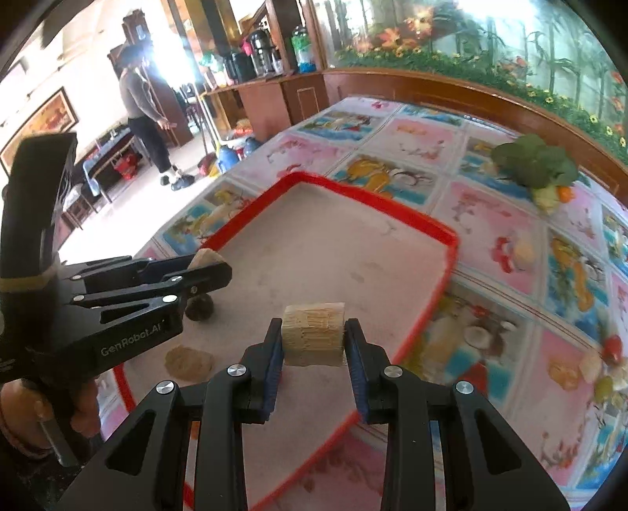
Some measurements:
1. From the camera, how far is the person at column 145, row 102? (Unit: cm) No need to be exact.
116
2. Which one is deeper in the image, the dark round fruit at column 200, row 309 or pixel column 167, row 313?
dark round fruit at column 200, row 309
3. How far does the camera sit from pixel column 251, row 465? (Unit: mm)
121
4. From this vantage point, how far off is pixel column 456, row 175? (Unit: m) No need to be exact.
0.26
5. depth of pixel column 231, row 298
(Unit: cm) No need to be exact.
21
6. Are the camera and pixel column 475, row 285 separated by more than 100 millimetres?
Yep.
